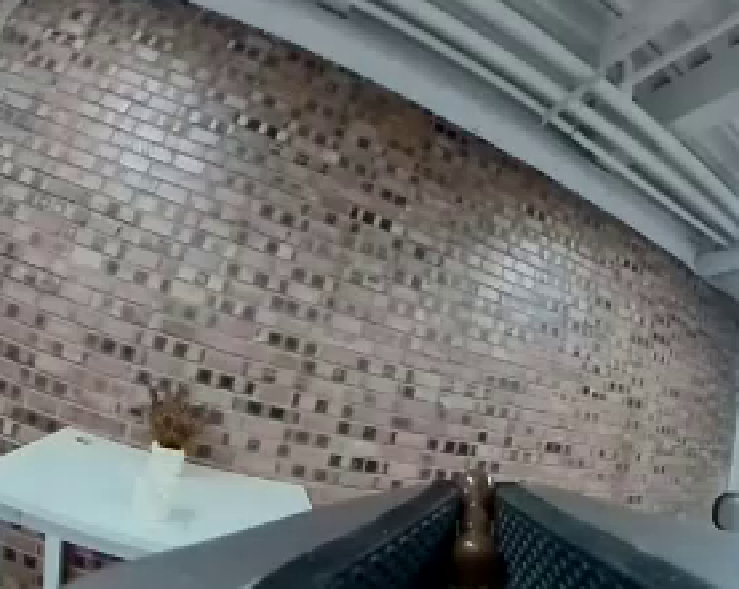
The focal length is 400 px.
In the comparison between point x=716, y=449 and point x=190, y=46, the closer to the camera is point x=190, y=46.
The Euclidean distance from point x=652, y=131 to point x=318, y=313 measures 1.67 m.
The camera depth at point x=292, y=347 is 1.41 m.
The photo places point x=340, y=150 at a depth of 1.56 m.
